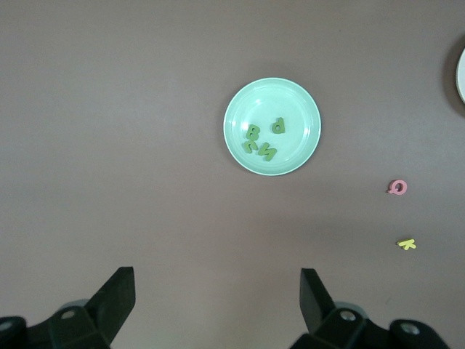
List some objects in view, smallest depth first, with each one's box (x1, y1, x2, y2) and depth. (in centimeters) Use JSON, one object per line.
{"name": "green letter", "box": [246, 124, 260, 141], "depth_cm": 59.7}
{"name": "green letter", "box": [272, 118, 285, 134], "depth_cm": 59.7}
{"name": "mint green plate", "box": [224, 78, 321, 176], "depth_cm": 59.9}
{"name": "pink letter", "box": [387, 180, 408, 195], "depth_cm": 60.2}
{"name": "green letter", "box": [258, 143, 277, 161], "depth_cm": 60.3}
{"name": "green letter", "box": [243, 140, 258, 153], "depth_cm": 60.5}

